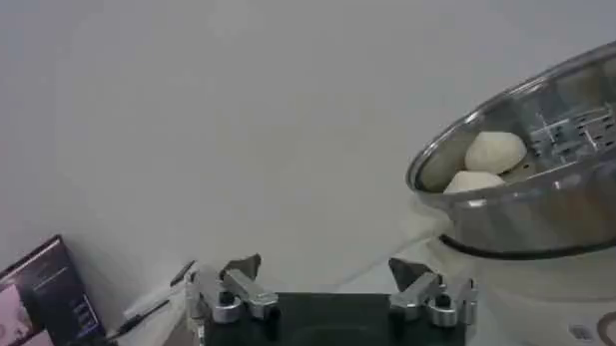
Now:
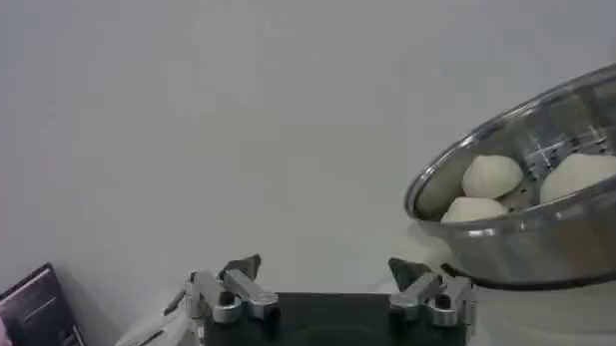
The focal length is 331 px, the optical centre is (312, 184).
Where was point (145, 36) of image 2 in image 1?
[205, 66]
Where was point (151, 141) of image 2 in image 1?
[208, 166]
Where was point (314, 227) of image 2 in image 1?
[366, 254]
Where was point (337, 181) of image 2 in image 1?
[390, 208]
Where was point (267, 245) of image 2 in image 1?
[317, 271]
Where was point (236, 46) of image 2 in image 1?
[291, 74]
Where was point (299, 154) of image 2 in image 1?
[351, 179]
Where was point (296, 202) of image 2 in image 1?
[347, 228]
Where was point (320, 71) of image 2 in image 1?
[374, 97]
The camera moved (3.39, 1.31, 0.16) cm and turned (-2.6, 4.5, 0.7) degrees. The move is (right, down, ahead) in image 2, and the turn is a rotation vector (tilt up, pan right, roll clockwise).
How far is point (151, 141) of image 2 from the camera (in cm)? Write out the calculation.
Same point in image 1: (208, 166)
Lens distortion: small
With the camera's turn undone = (208, 166) rotated by (2.6, -4.5, -0.7) degrees = (178, 152)
Shift in x = 178 - 151 = 27 px
Pixels from centre = 178 - 312 = -134 px
Depth = (focal length * move right - pixels from centre * move ahead) / shift = (331 * 3.39 - (-134) * 0.16) / 27 = (1122.09 - (-21.44)) / 27 = 1143.53 / 27 = 42.4 cm
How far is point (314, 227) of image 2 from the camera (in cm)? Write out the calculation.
Same point in image 1: (366, 254)
Lens distortion: small
With the camera's turn undone = (366, 254) rotated by (2.6, -4.5, -0.7) degrees = (340, 237)
Shift in x = 340 - 314 = 26 px
Pixels from centre = 340 - 312 = 28 px
Depth = (focal length * move right - pixels from centre * move ahead) / shift = (331 * 3.39 - 28 * 0.16) / 26 = (1122.09 - 4.48) / 26 = 1117.61 / 26 = 43.0 cm
